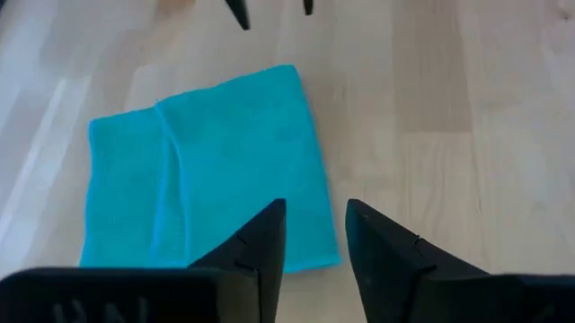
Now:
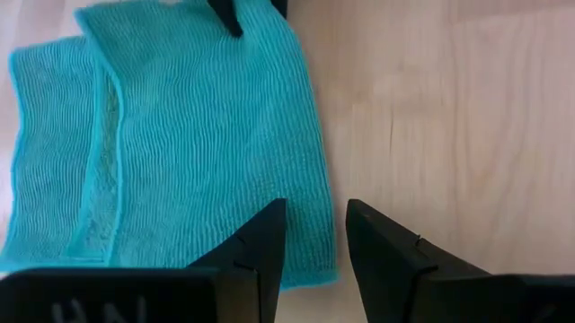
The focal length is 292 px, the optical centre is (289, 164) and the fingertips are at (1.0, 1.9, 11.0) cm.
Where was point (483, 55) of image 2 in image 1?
[421, 156]
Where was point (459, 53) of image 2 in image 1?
[407, 153]
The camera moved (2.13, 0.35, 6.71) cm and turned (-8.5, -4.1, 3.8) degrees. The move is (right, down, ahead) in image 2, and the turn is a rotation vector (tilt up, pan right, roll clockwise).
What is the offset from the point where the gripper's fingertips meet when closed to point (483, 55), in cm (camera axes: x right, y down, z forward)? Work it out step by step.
Match in image 1: (421, 156)
Lens distortion: small
Corrected for the turn = (421, 156) rotated by (8.5, 4.1, -3.8) degrees = (447, 101)
Parallax in y = 101 - 55 = 46 px
Pixels from centre = 101 - 164 = -63 px
Depth = (focal length * move down - pixels from centre * move ahead) / parallax = (292 * 0.35 - (-63) * 6.71) / 46 = (102.2 - (-422.73)) / 46 = 524.93 / 46 = 11.4 cm
Right of the camera = (x - centre x) * depth / focal length = (483 - 289) * 11.4 / 292 = 7.6 cm
Down from the camera = (y - centre y) * depth / focal length = (55 - 164) * 11.4 / 292 = -4.3 cm
From the fingertips = (right, down, depth) - fingertips = (7.6, -4.3, 11.4) - (1.0, 1.9, 11.0) = (6.6, -6.2, 0.4) cm
Between the fingers? no
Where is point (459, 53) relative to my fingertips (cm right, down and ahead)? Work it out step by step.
Match in image 1: (407, 153)
Lens distortion: small
Corrected for the turn = (407, 153) rotated by (8.5, 4.1, -3.8) degrees = (432, 99)
Parallax in y = 99 - 53 = 46 px
Pixels from centre = 99 - 164 = -65 px
Depth = (focal length * move down - pixels from centre * move ahead) / parallax = (292 * 0.35 - (-65) * 6.71) / 46 = (102.2 - (-436.15)) / 46 = 538.35 / 46 = 11.7 cm
Right of the camera = (x - centre x) * depth / focal length = (459 - 289) * 11.7 / 292 = 6.8 cm
Down from the camera = (y - centre y) * depth / focal length = (53 - 164) * 11.7 / 292 = -4.4 cm
From the fingertips = (right, down, depth) - fingertips = (6.8, -4.4, 11.7) - (1.0, 1.9, 11.0) = (5.8, -6.3, 0.7) cm
Between the fingers? no
